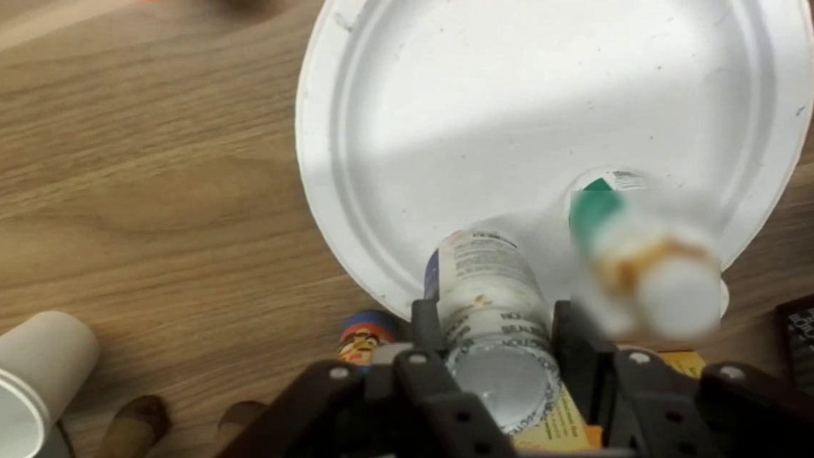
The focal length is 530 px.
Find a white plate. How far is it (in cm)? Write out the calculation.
Location: (474, 98)
Edge pixels: (298, 158), (797, 158)
Size in the image = 797 - 298 = 499 px
Actual size ≈ 21.7 cm
Depth = focal length * actual size / size in the image = 530 * 21.7 / 499 = 23.0 cm
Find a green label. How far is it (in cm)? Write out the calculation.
Location: (596, 200)
Edge pixels: (571, 235), (610, 186)
Size in the image = sqrt((610 - 571)^2 + (235 - 186)^2) = 63 px
Actual size ≈ 2.6 cm
Depth = focal length * actual size / size in the image = 530 * 2.6 / 63 = 21.9 cm
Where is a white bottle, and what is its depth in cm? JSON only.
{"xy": [494, 310], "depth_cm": 16.4}
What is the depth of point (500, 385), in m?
0.158
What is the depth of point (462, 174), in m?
0.258
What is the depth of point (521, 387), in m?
0.158
